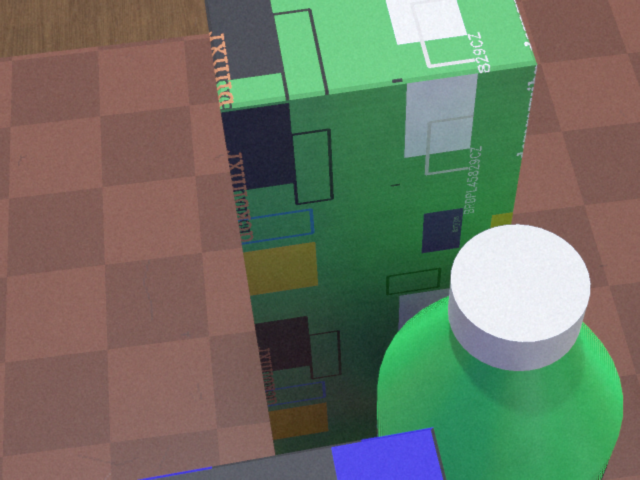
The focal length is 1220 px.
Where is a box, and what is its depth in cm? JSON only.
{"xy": [361, 179], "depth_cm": 30.0}
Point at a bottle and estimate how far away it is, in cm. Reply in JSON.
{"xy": [507, 366], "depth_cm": 26.6}
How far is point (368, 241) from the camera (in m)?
0.32
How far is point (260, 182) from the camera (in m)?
0.29
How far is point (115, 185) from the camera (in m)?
0.50
